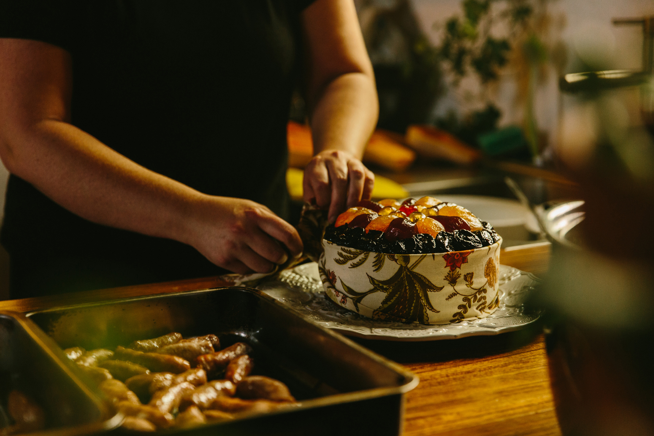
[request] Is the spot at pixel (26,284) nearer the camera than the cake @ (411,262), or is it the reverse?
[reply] It looks like the cake @ (411,262) is nearer.
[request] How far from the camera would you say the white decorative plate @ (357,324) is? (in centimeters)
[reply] It's roughly 92.9 cm from the lens.
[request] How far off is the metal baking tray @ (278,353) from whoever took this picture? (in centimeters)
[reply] The camera is 83.7 cm from the metal baking tray @ (278,353).
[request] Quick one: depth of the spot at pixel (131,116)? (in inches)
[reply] Looks like 48.4 in.
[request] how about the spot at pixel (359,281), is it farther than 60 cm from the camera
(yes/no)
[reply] Yes.
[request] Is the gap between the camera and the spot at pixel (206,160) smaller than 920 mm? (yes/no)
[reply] No.
